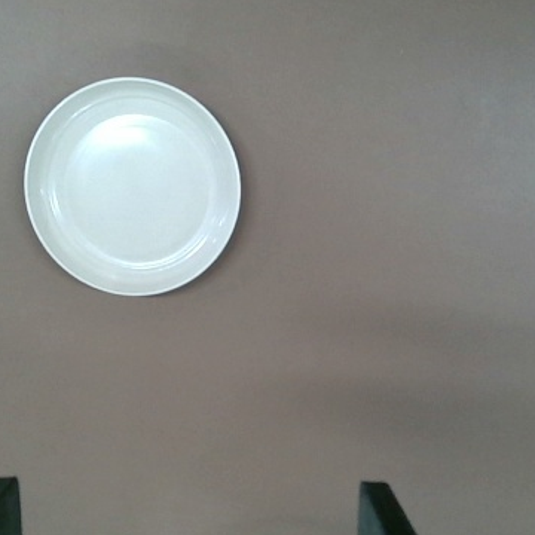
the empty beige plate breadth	8 inches
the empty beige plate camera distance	22 inches
